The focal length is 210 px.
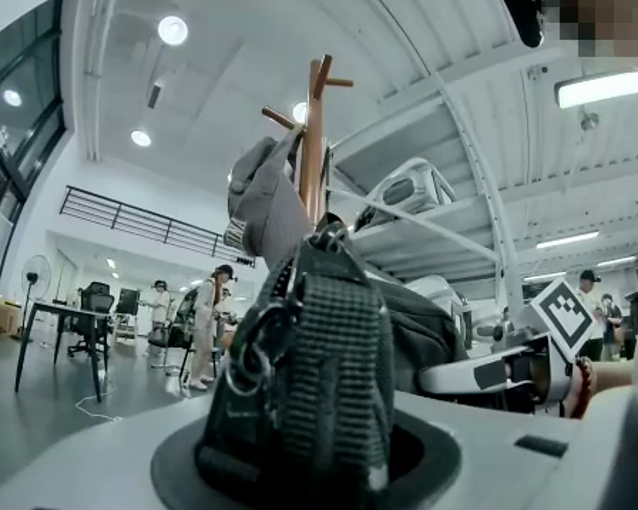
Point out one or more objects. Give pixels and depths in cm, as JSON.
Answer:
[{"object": "woven strap", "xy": [339, 334], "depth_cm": 6.2}]

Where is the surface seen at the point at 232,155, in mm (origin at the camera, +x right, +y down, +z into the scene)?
(-2140, -2572, 5026)

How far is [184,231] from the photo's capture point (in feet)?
17.02

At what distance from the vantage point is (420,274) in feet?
3.99

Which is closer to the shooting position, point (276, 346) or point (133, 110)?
point (276, 346)

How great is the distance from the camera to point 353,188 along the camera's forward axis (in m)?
1.14

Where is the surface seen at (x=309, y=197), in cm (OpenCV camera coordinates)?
(-1.2, -8.2, 30.0)

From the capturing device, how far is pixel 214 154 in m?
4.96

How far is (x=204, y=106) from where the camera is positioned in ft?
12.05

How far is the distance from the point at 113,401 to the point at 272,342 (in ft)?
7.33

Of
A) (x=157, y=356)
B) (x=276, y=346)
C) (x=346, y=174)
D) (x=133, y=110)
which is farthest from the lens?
(x=133, y=110)

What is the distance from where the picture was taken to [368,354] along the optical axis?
0.06 m

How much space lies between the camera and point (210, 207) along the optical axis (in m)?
5.83

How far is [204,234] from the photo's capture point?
18.485 feet

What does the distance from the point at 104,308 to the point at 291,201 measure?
11.546ft

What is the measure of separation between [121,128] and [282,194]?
20.260 feet

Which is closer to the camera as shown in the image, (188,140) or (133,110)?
(133,110)

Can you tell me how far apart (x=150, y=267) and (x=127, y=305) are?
1.84 m
